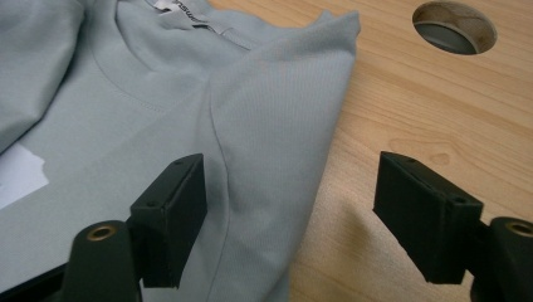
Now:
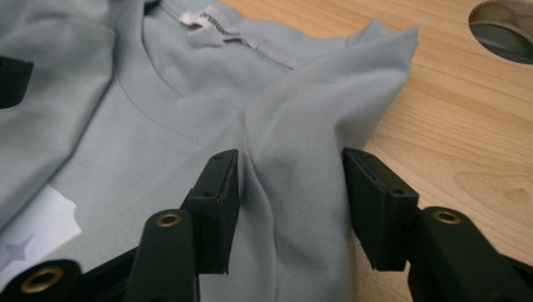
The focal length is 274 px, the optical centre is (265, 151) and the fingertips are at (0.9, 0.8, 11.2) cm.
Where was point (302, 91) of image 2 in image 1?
[263, 67]
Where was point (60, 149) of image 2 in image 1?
[29, 113]
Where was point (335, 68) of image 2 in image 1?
[290, 47]
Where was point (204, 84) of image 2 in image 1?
[172, 61]
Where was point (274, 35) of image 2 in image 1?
[239, 24]
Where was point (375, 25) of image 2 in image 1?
[325, 13]
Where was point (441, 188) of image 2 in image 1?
[376, 151]
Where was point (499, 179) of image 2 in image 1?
[426, 145]
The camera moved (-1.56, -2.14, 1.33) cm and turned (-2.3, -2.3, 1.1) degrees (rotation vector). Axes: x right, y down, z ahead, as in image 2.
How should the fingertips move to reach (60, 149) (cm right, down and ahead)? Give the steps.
In image 1: (29, 113)
Lens distortion: small
Without the rotation = (29, 113) rotated by (2.3, 2.3, -1.1) degrees = (45, 107)
Disparity in y = 107 − 149 = -42 px
Pixels from centre = 107 − 151 = -44 px
Depth = (focal length × move down − pixels from centre × move ahead) ÷ disparity = (274 × (-2.14) − (-44) × 1.33) ÷ (-42) = (-586.36 − (-58.52)) ÷ (-42) = -527.84 ÷ (-42) = 12.6 cm
Right of the camera = (x − centre x) × depth ÷ focal length = (60 − 265) × 12.6 ÷ 274 = -9.4 cm
Down from the camera = (y − centre y) × depth ÷ focal length = (149 − 151) × 12.6 ÷ 274 = -0.1 cm
Offset = (right, down, depth) − fingertips = (-9.4, -0.1, 12.6) − (0.9, 0.8, 11.2) = (-10.3, -0.9, 1.4) cm
Would the fingertips close on that exact spot? no
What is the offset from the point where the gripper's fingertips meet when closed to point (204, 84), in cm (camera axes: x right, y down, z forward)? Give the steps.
In image 1: (172, 61)
Lens distortion: small
Without the rotation = (172, 61) rotated by (2.3, 2.3, -1.1) degrees = (181, 52)
Disparity in y = 52 − 84 = -32 px
Pixels from centre = 52 − 151 = -99 px
Depth = (focal length × move down − pixels from centre × move ahead) ÷ disparity = (274 × (-2.14) − (-99) × 1.33) ÷ (-32) = (-586.36 − (-131.67)) ÷ (-32) = -454.69 ÷ (-32) = 14.2 cm
Right of the camera = (x − centre x) × depth ÷ focal length = (204 − 265) × 14.2 ÷ 274 = -3.2 cm
Down from the camera = (y − centre y) × depth ÷ focal length = (84 − 151) × 14.2 ÷ 274 = -3.5 cm
Offset = (right, down, depth) − fingertips = (-3.2, -3.5, 14.2) − (0.9, 0.8, 11.2) = (-4.1, -4.3, 3.0) cm
Would the fingertips close on that exact spot? no
